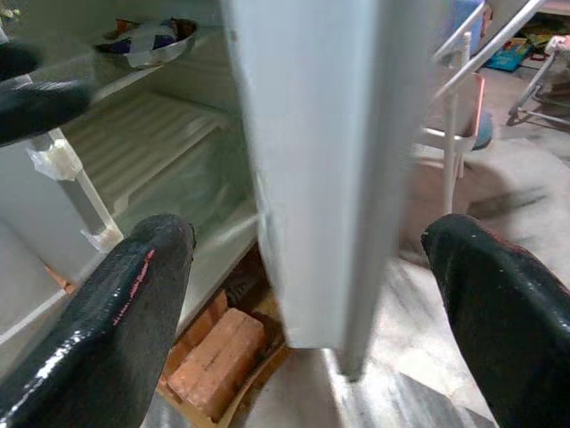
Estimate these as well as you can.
> How far is the ribbed white shelf at x=150, y=133 from where the picture was taken? Answer in centimeters.
73.7
> How far away does the dark bowl at x=147, y=40 sit from the point where this was shot? Answer in centimeters.
56.8
> How much is the distance from the spot at x=112, y=227 to the ribbed white shelf at x=150, y=133? Answer in centimeters.
32.9
> Give me the depth of the spot at x=450, y=408. Answer in centimeters.
79.4
> Let me know the depth of the spot at x=431, y=253. Answer in centimeters.
9.9
> What's the as-the-crow-flies distance from the dark bowl at x=147, y=40 to the spot at x=55, y=194? Answer in centimeters.
29.3
> Is it the spot at x=319, y=393 or the spot at x=112, y=227 that's closer to the camera?
spot at x=112, y=227
> I need to know: is the spot at x=466, y=135 over 35 cm from the camera? Yes or no?
Yes.
